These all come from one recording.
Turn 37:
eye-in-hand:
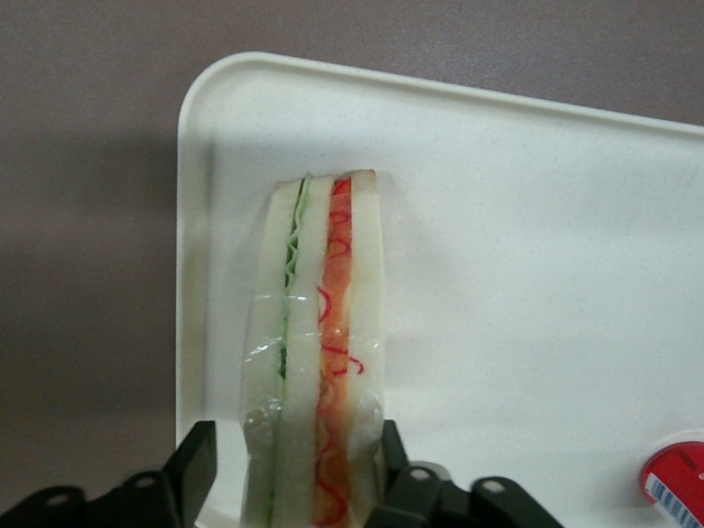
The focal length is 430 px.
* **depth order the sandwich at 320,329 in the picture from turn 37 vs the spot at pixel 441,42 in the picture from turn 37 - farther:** spot at pixel 441,42 in the picture from turn 37
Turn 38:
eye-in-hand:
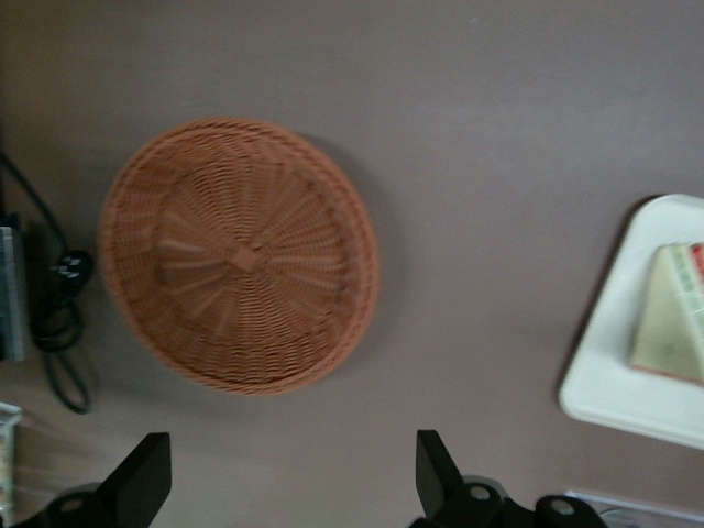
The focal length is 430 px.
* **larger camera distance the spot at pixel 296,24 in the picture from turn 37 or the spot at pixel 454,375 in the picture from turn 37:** spot at pixel 454,375 in the picture from turn 37
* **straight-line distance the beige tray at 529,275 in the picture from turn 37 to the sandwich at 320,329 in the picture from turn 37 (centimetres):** 12.2
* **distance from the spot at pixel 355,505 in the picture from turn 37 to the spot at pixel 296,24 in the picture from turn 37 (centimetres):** 17.7
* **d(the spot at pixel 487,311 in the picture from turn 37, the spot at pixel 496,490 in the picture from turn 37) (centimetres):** 12.1
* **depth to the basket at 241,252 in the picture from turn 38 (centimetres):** 45.8
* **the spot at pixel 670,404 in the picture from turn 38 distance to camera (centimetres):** 45.6
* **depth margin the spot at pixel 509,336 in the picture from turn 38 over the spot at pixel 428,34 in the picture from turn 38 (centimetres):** 6.8
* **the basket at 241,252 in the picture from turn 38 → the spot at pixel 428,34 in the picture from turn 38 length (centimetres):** 28.2
